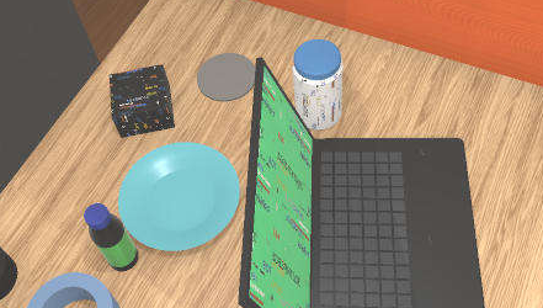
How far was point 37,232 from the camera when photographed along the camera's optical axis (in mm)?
933

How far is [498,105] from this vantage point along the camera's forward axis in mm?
991

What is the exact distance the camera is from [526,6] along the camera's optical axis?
0.90 metres

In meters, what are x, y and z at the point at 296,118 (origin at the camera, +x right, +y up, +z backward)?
(0.033, 0.048, -0.906)

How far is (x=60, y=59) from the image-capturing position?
4.910ft

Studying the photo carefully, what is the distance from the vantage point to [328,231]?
2.917 feet

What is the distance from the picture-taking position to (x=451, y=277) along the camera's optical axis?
2.773 ft

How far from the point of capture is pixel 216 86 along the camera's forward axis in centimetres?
104.4

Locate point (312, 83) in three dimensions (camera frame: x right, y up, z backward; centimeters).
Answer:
(5.4, 9.5, -89.5)

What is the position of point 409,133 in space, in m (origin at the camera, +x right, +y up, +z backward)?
(0.198, 0.029, -0.976)

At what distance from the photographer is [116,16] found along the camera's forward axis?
2320mm

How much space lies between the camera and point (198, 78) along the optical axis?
1.06 m
